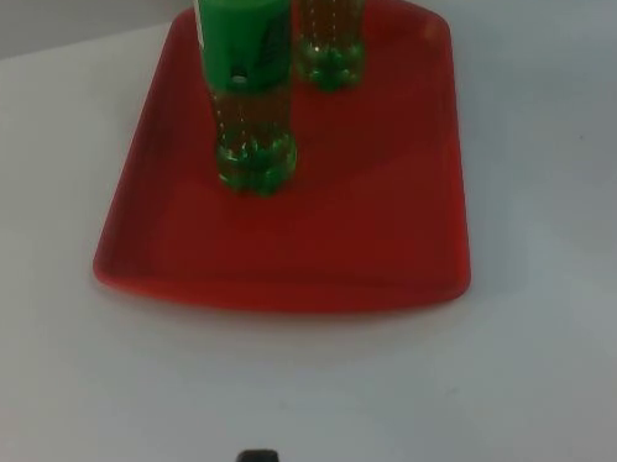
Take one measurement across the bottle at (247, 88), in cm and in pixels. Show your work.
True size ~ 5.4 cm
Opposite edges: (209, 89), (289, 87)
Size in pixels = sqrt((289 - 209)**2 + (89 - 87)**2) = 80 px
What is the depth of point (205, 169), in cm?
59.0
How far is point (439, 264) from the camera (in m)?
0.525
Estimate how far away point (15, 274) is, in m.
0.526
